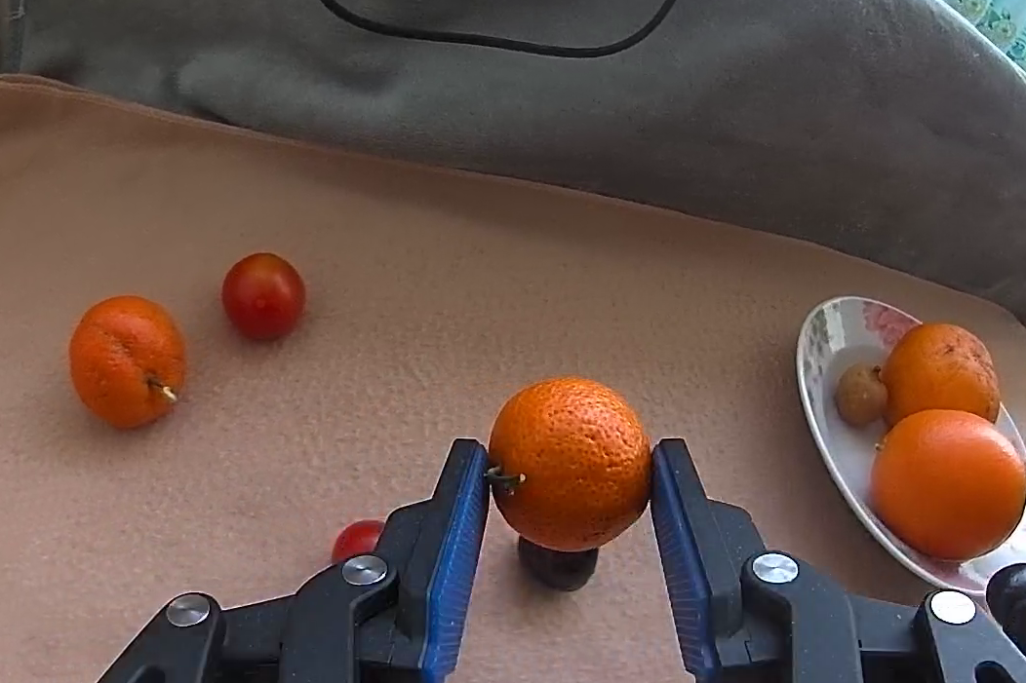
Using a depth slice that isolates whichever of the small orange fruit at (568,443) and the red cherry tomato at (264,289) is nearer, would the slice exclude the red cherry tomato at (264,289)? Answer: yes
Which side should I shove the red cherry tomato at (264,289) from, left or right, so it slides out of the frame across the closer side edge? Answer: right
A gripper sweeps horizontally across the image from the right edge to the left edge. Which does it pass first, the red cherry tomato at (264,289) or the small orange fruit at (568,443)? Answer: the small orange fruit
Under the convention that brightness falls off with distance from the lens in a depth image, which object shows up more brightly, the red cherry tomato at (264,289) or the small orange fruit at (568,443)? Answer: the small orange fruit
